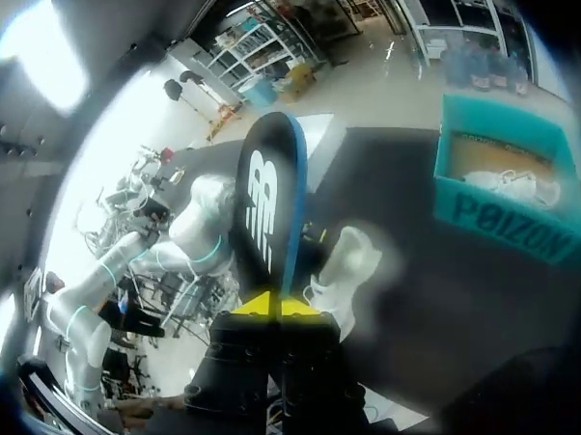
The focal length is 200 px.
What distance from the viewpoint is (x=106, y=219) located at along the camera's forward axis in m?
1.264

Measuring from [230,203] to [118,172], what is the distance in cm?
423.4

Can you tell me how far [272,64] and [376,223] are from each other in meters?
4.017

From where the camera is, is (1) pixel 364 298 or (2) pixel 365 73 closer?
(1) pixel 364 298

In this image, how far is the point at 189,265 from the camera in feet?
1.520

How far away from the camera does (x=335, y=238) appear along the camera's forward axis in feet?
1.754

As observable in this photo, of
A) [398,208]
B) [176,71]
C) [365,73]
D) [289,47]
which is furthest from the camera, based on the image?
[176,71]

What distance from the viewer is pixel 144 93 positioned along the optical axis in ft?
9.595

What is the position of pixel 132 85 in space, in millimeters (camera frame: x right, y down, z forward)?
(-3312, -2868, 2656)

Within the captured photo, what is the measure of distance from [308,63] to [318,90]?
0.648 m

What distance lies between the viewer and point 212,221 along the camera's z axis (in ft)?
1.423

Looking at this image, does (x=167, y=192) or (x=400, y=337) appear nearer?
(x=400, y=337)

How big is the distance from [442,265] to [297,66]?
3475mm

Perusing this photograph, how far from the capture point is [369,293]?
412 millimetres

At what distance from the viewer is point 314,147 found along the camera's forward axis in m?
0.617

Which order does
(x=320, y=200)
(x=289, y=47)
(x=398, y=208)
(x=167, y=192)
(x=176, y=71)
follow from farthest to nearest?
(x=176, y=71) → (x=289, y=47) → (x=167, y=192) → (x=320, y=200) → (x=398, y=208)

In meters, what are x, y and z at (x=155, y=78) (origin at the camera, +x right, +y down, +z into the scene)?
(-2.937, -3.135, 2.997)

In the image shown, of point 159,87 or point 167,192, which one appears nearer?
point 167,192

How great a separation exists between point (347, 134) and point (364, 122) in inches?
55.65

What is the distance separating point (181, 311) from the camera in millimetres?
1755

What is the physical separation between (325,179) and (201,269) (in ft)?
1.521

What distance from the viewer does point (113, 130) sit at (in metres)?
2.650

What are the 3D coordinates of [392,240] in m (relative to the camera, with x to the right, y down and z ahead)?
(0.242, 0.054, 0.438)
